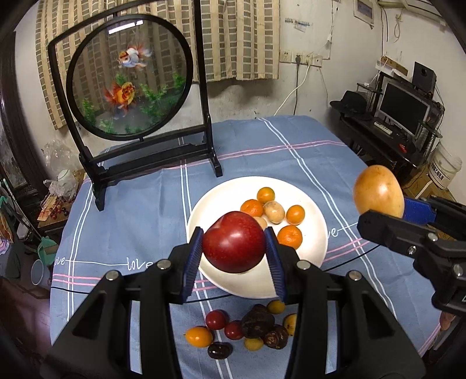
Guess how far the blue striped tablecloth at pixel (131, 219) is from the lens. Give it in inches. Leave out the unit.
13.9
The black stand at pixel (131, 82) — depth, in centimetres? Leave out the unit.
29.1
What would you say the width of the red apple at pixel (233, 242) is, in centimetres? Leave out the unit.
3.9
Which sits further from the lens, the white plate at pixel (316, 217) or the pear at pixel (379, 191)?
white plate
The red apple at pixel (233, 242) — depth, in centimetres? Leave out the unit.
9.9
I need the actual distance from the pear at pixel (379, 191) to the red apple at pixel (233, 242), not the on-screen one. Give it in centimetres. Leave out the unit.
9.1
